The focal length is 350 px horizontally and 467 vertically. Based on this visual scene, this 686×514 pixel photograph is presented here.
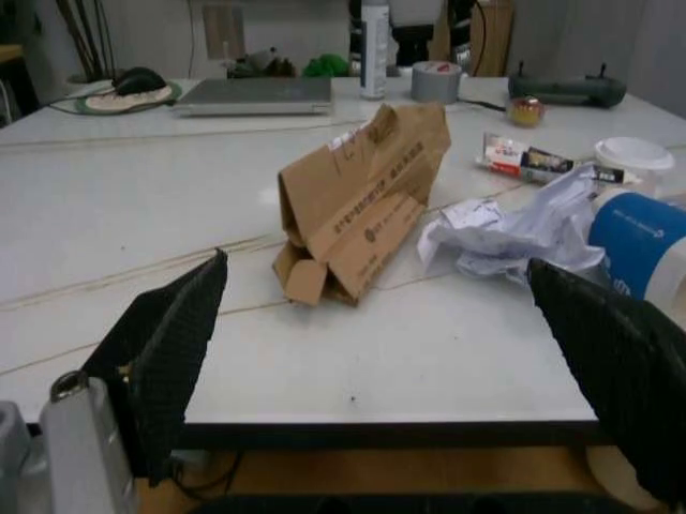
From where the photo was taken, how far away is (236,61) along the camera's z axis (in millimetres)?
1885

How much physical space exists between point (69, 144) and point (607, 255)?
775 millimetres

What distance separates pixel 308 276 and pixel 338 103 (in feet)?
1.646

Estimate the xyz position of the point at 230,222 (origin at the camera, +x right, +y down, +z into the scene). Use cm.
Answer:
(-13.1, -3.2, 41.4)

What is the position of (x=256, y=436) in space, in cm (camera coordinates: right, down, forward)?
(-5.9, 9.4, 24.1)

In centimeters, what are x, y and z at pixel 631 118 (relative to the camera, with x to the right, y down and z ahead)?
(57.0, -20.4, 67.0)

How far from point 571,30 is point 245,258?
148.1 centimetres

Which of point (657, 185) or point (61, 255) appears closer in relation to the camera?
point (61, 255)

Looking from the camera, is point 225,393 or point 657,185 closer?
point 225,393

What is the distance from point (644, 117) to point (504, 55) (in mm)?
1734

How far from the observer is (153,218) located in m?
0.421

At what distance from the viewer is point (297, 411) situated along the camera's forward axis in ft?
0.799

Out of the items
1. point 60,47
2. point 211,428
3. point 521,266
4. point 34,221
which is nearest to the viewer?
point 211,428

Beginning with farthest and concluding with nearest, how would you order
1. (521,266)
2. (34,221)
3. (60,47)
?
(60,47) → (34,221) → (521,266)

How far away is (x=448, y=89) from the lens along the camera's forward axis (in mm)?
716

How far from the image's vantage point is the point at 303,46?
2419mm

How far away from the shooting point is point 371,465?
104.3 cm

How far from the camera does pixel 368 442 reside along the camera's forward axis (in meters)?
0.243

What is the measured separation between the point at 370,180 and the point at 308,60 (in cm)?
231.7

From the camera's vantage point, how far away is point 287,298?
29.7 cm

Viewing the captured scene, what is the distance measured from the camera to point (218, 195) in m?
0.460

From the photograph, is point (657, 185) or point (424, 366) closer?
point (424, 366)

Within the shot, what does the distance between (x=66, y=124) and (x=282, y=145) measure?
0.441 meters
